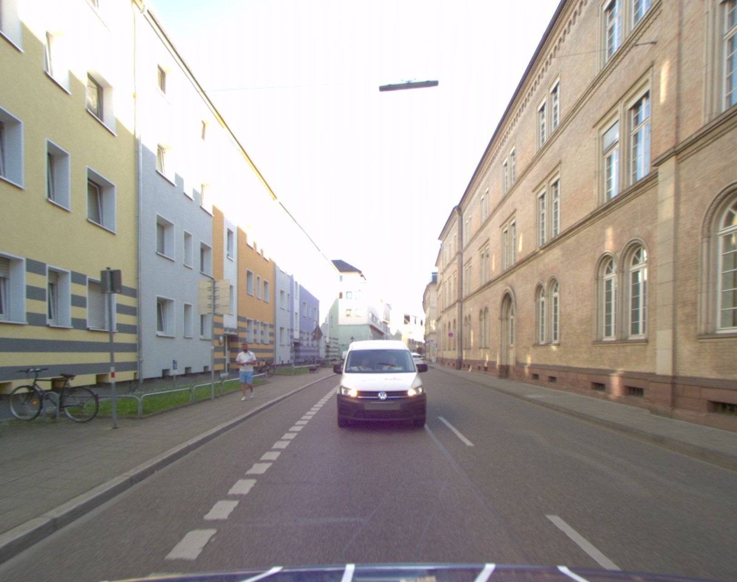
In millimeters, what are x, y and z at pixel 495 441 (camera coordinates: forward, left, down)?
(7443, -2360, 2800)

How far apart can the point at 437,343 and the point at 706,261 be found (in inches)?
1928

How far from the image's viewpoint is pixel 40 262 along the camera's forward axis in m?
8.83

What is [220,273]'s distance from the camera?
19387 mm

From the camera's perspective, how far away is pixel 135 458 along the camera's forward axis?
5677 millimetres

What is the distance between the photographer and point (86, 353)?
10.0 m

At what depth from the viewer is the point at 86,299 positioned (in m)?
10.5

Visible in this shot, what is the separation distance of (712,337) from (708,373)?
712 mm

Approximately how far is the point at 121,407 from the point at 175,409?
47.8 inches

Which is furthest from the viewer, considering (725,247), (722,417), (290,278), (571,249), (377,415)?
(290,278)

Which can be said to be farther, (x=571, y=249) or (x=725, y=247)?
(x=571, y=249)

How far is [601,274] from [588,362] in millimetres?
2852

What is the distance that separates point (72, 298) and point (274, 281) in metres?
19.2

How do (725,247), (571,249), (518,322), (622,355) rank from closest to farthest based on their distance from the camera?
(725,247) < (622,355) < (571,249) < (518,322)

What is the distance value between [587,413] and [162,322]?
14017mm

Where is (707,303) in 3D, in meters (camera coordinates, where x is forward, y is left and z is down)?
(8.66, -6.77, 0.33)

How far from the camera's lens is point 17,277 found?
324 inches

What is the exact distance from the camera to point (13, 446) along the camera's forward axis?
19.7ft

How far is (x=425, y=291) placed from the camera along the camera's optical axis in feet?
257

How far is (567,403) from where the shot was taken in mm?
12668

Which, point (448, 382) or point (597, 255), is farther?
point (448, 382)

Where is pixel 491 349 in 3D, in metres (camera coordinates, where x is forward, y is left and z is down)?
(26.42, -7.75, 3.85)
